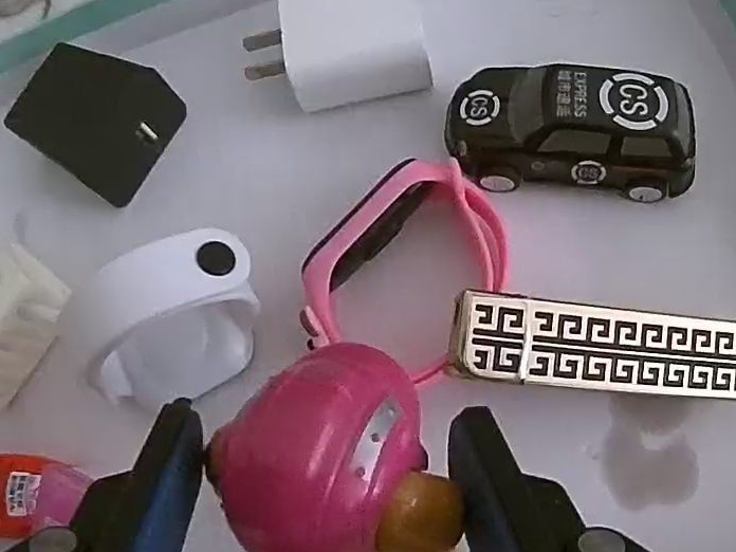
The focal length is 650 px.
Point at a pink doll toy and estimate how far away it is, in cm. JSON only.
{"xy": [316, 456], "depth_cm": 9.4}
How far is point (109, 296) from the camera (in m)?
0.152
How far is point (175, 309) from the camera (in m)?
0.150
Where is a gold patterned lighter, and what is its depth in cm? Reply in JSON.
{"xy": [607, 345], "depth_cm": 14.1}
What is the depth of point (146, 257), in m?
0.154
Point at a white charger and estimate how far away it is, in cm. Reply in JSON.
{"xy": [359, 38], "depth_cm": 18.2}
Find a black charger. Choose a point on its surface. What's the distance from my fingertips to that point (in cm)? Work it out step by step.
Where the fingertips would meet: at (322, 428), depth: about 12.9 cm
Black charger: at (94, 123), depth: about 19.3 cm
Forward = object depth - fingertip depth = 19.3 - 12.9 = 6.4 cm
Right of the fingertips: about -7.1 cm
Down from the fingertips: about -7.6 cm
Total distance = sqrt(forward^2 + right^2 + down^2) = sqrt(6.4^2 + (-7.1)^2 + (-7.6)^2) = 12.2 cm
